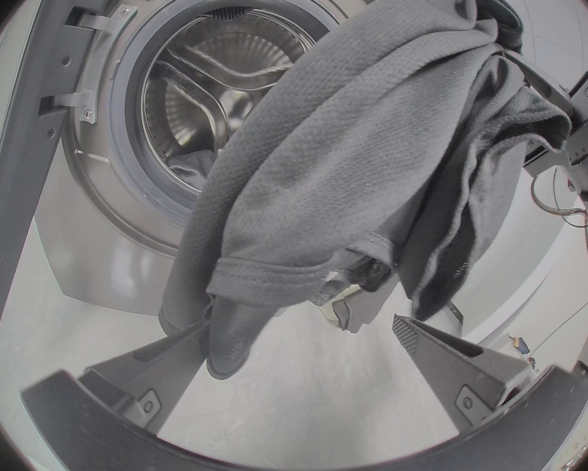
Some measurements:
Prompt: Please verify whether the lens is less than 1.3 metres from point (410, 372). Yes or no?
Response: yes

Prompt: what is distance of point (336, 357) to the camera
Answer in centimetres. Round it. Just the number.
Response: 53

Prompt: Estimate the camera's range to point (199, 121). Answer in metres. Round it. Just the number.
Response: 0.37

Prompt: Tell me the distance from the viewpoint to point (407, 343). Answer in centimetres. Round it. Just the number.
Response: 8

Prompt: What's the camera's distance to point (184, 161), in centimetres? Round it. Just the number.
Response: 30

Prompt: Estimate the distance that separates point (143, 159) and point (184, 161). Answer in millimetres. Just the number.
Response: 120

